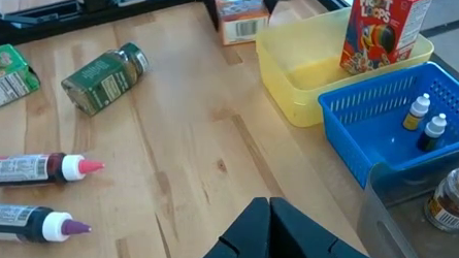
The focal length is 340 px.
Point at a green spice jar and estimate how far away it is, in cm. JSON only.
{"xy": [107, 76], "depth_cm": 42.8}
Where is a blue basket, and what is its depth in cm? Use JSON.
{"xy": [366, 106], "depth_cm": 39.1}
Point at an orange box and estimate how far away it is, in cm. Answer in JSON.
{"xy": [242, 14], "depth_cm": 48.8}
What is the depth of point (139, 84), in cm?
47.3
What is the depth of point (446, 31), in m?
1.96
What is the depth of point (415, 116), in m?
0.38
